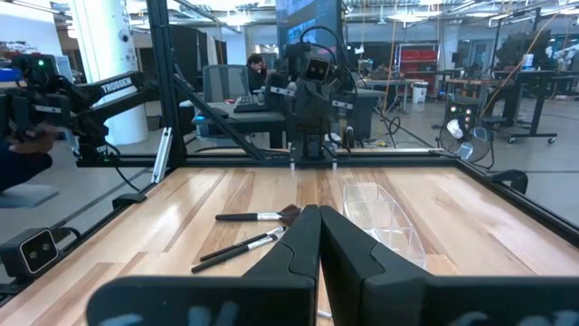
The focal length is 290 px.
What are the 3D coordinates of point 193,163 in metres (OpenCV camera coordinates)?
(-0.259, -0.002, 0.782)

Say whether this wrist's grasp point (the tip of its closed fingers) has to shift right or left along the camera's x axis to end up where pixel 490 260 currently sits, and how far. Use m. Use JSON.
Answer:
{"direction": "right", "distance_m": 0.251}

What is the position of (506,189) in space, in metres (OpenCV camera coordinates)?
(0.422, 0.050, 0.568)

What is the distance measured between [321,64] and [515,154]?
3670 mm

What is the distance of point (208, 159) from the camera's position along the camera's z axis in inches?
31.05

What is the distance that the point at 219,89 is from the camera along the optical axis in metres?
2.89

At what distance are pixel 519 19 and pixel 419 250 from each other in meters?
4.90

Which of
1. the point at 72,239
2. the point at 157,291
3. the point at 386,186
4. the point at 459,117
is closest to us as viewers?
the point at 157,291

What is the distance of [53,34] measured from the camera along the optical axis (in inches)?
173.24

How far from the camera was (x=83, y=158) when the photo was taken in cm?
77.8

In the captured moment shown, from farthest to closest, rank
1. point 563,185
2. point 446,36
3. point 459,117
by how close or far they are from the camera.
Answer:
1. point 446,36
2. point 459,117
3. point 563,185

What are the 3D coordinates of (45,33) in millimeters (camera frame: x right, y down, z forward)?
(-3648, -1953, 4330)

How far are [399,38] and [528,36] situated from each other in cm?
154.0

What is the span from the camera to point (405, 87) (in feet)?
14.09

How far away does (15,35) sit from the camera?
408.6 cm

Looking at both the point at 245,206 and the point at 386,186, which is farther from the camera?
the point at 386,186

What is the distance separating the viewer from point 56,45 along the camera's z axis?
14.578 feet

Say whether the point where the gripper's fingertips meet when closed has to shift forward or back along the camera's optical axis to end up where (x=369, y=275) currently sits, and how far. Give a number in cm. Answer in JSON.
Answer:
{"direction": "back", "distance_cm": 5.1}

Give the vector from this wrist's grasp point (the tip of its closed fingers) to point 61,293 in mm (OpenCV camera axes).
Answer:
(-274, 130, 224)

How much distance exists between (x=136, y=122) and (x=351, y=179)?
4.12 meters

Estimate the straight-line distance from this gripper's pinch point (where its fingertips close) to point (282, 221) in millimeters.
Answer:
395

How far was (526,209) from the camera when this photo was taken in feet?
1.67

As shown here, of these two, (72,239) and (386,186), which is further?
(386,186)

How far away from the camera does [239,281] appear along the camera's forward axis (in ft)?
0.12

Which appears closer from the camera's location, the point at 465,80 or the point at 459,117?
the point at 459,117

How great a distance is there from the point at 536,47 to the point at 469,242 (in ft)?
14.84

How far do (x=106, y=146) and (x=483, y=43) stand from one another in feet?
15.63
